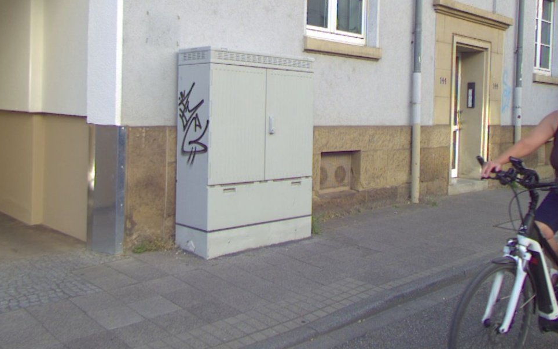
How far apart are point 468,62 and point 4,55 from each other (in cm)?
759

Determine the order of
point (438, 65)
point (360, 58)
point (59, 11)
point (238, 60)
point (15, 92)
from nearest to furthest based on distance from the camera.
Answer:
point (238, 60) < point (59, 11) < point (15, 92) < point (360, 58) < point (438, 65)

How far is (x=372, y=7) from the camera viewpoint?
7.66 metres

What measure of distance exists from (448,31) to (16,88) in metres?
6.30

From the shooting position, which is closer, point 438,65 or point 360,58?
point 360,58

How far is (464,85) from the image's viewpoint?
33.9ft

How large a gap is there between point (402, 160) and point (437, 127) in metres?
1.03

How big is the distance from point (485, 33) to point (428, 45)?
70.8 inches

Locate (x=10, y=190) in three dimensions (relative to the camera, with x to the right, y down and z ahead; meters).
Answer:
(-3.17, 0.18, 6.74)

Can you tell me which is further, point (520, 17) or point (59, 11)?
point (520, 17)

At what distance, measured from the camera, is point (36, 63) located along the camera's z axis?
6072 mm

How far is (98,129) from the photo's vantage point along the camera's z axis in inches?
202

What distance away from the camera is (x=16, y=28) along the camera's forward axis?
622 centimetres

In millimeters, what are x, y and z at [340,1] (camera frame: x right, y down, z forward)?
(869, -2341, 7928)

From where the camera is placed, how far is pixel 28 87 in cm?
605

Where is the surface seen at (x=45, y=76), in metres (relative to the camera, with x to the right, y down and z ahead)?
(-2.52, -1.01, 6.05)

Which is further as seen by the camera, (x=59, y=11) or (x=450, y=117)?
(x=450, y=117)

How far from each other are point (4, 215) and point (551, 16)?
1133 cm

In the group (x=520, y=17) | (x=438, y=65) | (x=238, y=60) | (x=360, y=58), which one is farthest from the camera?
(x=520, y=17)

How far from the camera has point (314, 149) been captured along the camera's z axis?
22.6 ft

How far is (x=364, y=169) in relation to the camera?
7649mm

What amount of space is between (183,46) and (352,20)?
3423 millimetres

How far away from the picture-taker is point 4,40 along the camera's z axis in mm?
6512
